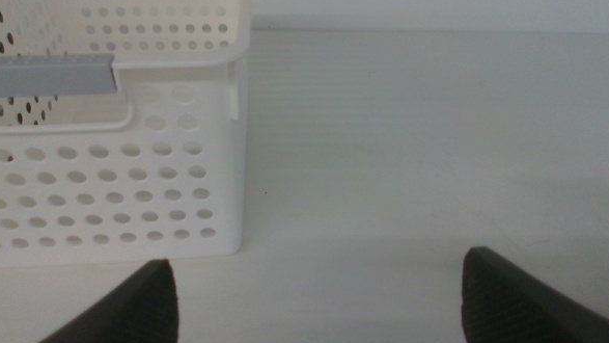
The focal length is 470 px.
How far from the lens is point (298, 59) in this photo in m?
0.535

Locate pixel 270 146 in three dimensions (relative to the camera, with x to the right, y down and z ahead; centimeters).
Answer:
(-2.9, -2.2, 40.0)

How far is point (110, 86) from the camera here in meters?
0.212

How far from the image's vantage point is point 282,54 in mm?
549

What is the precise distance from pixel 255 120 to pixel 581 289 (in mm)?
286

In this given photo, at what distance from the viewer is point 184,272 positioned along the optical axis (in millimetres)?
290

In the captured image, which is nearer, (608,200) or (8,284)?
(8,284)

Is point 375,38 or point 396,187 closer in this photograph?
point 396,187

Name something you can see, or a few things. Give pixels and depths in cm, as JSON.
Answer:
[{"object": "grey strip", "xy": [45, 76], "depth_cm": 19.9}, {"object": "dustbin", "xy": [102, 196], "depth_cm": 26.2}]

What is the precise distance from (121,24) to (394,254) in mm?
337

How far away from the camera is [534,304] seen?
86 mm

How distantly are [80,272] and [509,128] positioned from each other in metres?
0.355

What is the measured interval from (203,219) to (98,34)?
27.5cm

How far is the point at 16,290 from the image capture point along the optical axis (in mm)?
282

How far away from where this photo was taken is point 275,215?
32.9cm

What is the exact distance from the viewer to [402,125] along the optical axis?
421 mm

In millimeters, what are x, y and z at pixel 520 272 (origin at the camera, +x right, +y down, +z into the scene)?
(46, 22, 100)

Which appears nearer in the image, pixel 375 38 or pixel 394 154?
pixel 394 154
